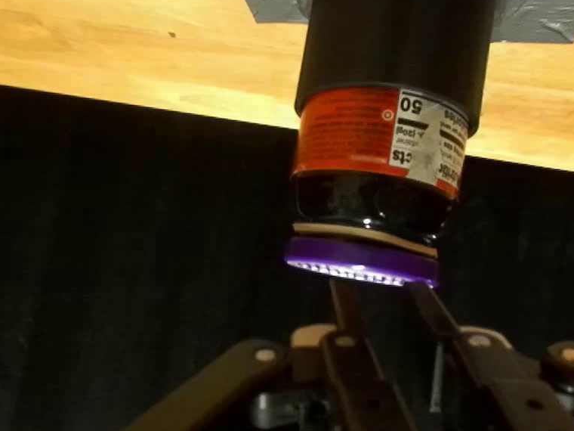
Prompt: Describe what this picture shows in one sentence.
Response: A robot gripper is reaching toward a dark jar or bottle with a red and white label and a purple lid, which appears upside down in the view against a black surface and a strip of light wood.

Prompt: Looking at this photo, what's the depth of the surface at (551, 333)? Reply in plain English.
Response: From the lens, the surface at (551, 333) is about 25.8 inches away.

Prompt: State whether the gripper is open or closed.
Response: The gripper is open, with a gap between its fingers.

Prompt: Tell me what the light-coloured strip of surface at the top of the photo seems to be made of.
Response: It seems to be made of wood.

